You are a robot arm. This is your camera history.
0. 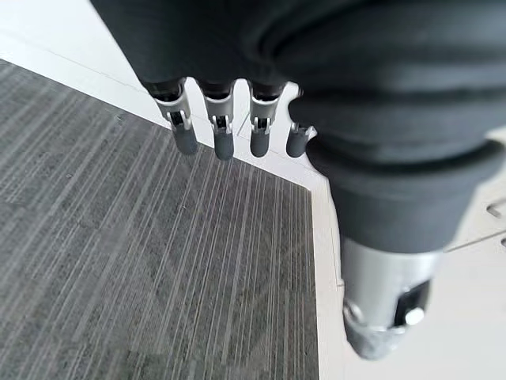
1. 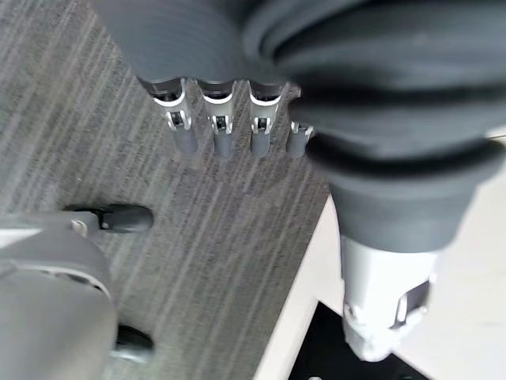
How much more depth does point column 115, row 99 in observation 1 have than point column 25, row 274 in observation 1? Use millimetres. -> 356 millimeters.
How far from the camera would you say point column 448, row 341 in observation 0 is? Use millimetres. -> 398 millimeters.
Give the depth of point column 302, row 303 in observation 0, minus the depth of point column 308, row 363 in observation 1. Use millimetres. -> 151 millimeters.
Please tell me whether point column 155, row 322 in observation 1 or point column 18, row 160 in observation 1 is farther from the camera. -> Point column 155, row 322 in observation 1.
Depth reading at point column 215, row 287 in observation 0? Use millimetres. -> 629 millimeters.
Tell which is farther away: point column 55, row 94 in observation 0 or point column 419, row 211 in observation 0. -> Point column 55, row 94 in observation 0.
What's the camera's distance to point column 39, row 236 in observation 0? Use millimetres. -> 523 millimeters.
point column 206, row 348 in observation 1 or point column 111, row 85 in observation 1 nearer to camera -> Point column 111, row 85 in observation 1.
